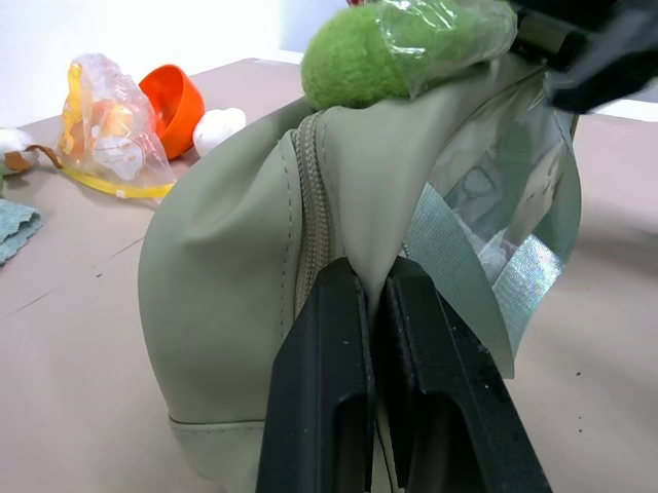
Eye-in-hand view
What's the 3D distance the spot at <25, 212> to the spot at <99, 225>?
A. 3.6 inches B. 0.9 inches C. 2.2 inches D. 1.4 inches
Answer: C
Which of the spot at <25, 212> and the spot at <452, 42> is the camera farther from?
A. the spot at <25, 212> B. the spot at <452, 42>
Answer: A
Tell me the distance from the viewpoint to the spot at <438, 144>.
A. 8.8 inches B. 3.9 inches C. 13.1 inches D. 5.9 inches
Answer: B
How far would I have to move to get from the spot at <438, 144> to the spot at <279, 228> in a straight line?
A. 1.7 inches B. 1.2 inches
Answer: A
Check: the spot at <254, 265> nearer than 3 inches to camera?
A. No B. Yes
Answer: A
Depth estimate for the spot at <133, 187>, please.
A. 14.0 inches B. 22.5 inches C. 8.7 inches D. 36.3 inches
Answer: A
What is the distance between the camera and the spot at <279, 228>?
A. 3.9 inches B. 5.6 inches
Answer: A
